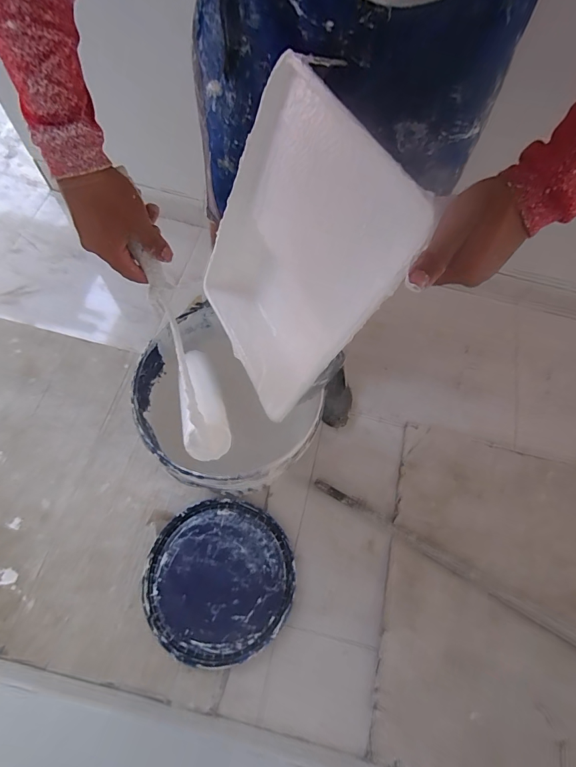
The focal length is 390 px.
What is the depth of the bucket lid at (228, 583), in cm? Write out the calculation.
Edges: (217, 498), (217, 669)
True size ≈ 36.2 cm
Apparent size = 669 − 498 = 171 px
Distance from the camera = focal length × true size ÷ apparent size = 390 × 36.2 ÷ 171 = 82.6 cm
